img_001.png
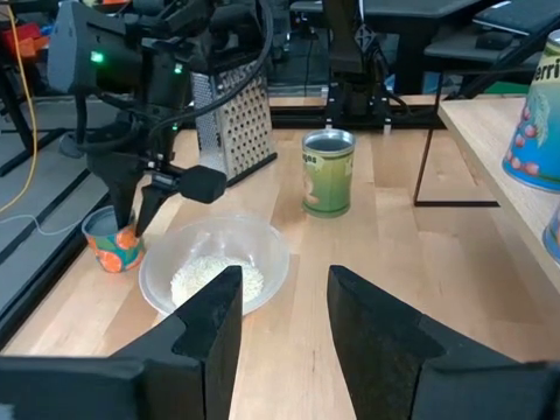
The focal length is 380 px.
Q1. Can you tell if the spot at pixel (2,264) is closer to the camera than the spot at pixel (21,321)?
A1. no

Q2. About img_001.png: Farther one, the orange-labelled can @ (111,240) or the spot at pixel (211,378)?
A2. the orange-labelled can @ (111,240)

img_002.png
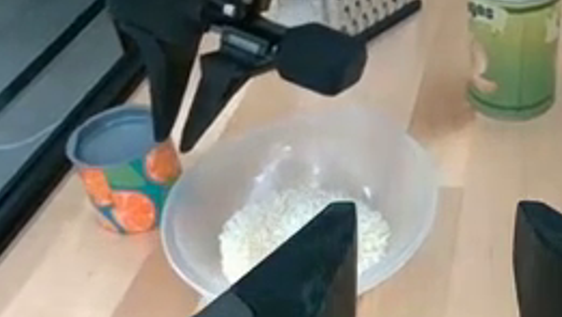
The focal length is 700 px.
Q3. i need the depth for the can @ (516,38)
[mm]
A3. 451 mm

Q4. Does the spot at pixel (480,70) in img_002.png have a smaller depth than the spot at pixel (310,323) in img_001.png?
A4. no

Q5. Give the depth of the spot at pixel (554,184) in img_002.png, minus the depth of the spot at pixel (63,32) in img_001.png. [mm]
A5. 106 mm

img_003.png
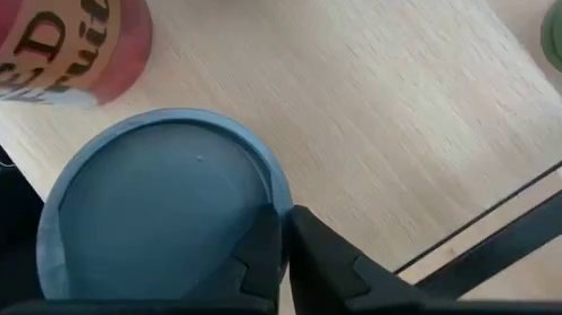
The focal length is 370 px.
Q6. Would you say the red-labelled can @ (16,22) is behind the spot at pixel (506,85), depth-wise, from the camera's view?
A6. no

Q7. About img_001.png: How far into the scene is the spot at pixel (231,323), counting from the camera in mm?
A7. 81 mm

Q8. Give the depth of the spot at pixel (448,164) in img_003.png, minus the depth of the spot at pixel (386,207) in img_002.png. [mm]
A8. -280 mm

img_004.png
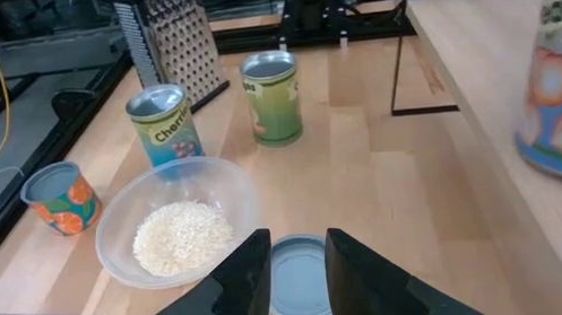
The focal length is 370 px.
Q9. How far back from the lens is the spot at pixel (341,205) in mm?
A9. 388 mm

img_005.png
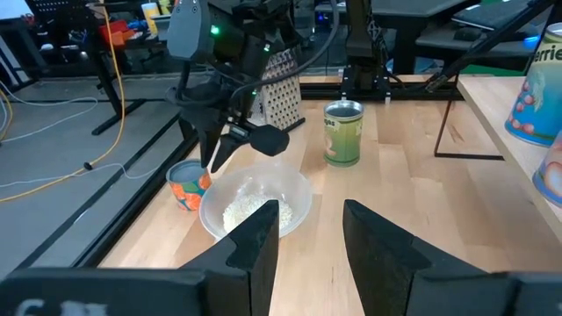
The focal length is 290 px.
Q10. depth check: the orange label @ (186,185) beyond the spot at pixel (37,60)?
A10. no

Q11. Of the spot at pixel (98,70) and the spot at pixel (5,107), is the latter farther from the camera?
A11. yes

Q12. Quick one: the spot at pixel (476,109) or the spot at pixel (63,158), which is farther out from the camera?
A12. the spot at pixel (63,158)

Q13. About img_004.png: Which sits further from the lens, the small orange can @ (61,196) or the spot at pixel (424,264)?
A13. the small orange can @ (61,196)

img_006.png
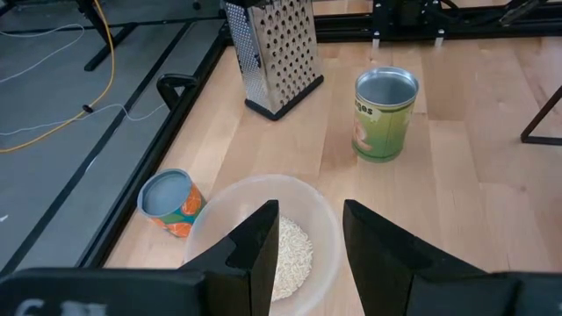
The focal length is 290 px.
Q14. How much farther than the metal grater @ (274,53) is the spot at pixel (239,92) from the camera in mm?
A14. 124 mm

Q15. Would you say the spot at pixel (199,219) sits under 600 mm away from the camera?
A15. yes

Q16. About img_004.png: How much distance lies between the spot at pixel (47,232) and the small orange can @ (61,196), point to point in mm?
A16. 72 mm

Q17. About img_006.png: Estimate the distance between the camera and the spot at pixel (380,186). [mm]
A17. 349 mm

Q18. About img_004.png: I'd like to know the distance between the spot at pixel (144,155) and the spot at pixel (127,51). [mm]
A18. 348 mm

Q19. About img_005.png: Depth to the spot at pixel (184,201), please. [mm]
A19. 448 mm

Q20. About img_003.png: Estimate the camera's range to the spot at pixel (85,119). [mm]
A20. 153 mm

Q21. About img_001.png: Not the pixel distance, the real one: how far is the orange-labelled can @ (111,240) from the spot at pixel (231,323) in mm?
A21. 388 mm

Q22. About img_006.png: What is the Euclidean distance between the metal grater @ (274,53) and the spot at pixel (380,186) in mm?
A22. 224 mm

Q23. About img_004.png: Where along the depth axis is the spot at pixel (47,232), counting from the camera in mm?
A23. 410 mm

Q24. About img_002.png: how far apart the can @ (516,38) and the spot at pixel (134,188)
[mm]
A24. 268 mm

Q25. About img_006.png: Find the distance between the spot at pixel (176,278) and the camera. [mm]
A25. 35 mm

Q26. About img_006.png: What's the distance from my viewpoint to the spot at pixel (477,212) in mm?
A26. 310 mm

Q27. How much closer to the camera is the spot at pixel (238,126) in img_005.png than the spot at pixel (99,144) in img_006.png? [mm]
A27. 1420 mm

